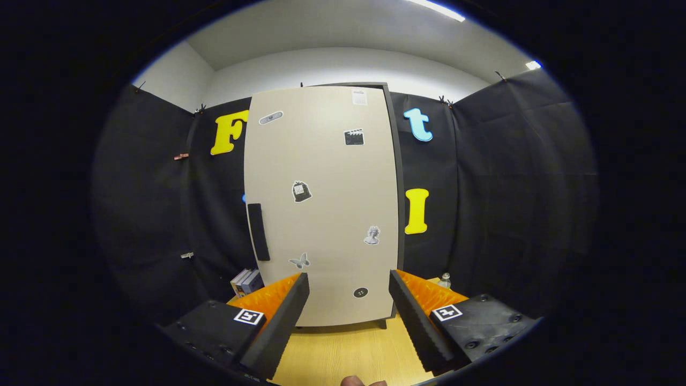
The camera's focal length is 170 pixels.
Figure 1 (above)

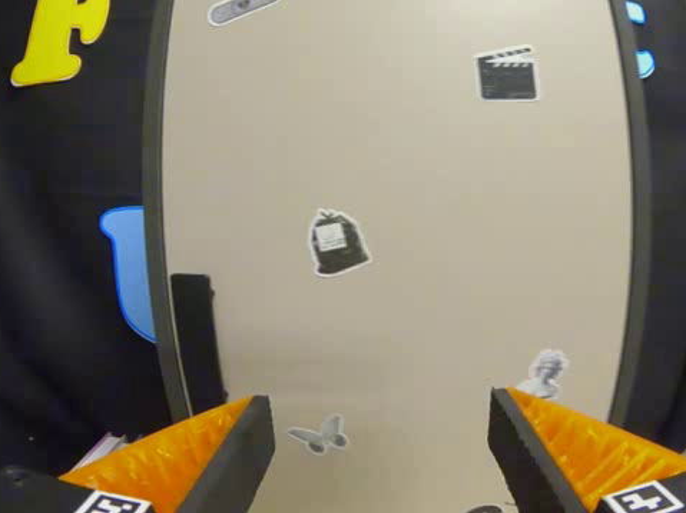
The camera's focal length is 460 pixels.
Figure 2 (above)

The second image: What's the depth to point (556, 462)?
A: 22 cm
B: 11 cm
B
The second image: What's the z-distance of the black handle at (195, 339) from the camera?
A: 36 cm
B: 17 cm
A
